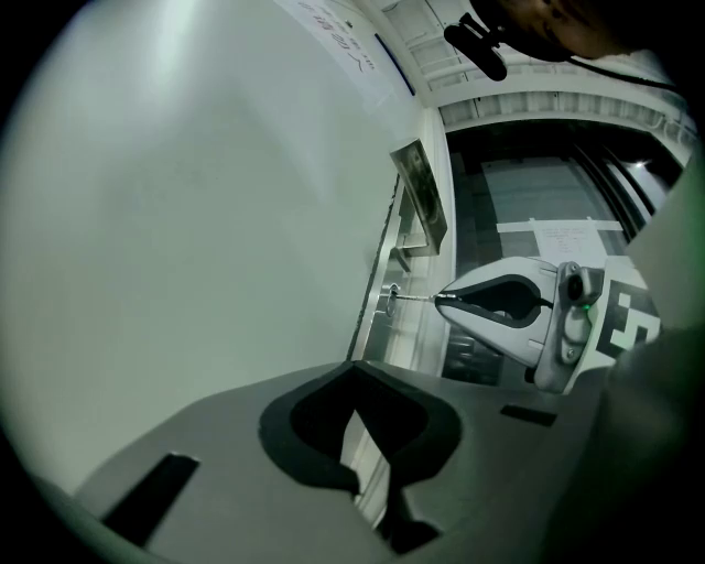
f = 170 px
Checking: how far is the point at (468, 347) from my camera right now? Measure in millimeters. No need to be exact.

410

Ranking the point at (345, 142) and the point at (307, 196) by distance from the camera, which comes out farther?

point at (345, 142)

the depth at the point at (214, 351)? Measure in millimeters. No need to be exact.

67

Which is nearer in depth, the point at (435, 184) or the point at (381, 316)?

point at (435, 184)

distance camera the point at (360, 337)
Measure in millimeters. No need to be exact.

154

Measure the point at (345, 142) to the point at (435, 184), straight line. Measure in millimeters. No need to be exact.

99

What's the straight distance from the point at (214, 351) over to the point at (381, 316)? Measure in millimeters. No need to be exact.

146

